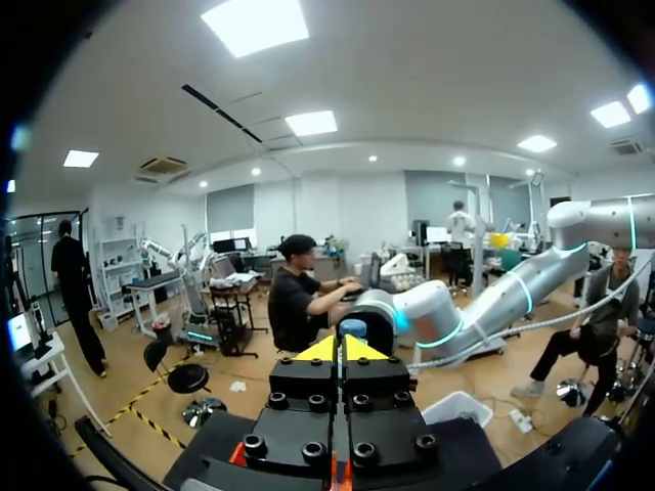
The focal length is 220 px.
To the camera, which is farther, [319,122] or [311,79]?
[319,122]

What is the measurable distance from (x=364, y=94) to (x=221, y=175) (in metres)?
3.370

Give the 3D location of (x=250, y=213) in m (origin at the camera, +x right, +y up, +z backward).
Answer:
(-2.236, 1.098, -5.153)

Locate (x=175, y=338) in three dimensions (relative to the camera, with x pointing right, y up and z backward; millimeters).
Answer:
(-2057, -1036, -2040)

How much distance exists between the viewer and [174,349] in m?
1.860

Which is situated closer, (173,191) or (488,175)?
(173,191)

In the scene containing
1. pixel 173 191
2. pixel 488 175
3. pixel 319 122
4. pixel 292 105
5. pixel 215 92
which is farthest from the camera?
pixel 488 175

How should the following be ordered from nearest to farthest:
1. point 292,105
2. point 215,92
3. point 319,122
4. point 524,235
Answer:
point 215,92
point 292,105
point 319,122
point 524,235

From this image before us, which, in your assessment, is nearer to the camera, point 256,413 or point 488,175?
point 256,413

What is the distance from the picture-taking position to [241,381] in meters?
1.525

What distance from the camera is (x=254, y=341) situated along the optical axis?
7.411ft

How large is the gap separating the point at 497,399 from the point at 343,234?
4420mm

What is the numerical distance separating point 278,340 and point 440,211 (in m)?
4.729

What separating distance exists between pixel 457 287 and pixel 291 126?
3.769 meters

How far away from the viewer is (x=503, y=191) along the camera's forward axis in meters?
4.392

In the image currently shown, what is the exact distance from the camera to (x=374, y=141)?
10.097ft

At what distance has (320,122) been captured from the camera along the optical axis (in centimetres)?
236.4

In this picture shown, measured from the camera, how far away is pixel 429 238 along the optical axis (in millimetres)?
4591

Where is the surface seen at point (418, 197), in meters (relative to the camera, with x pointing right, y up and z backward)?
(1.894, 1.384, -4.780)

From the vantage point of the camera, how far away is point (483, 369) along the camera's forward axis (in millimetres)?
1381

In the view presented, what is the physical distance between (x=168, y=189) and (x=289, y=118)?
360.0 cm

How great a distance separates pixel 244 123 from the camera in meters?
2.136

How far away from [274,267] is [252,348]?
1.772 metres
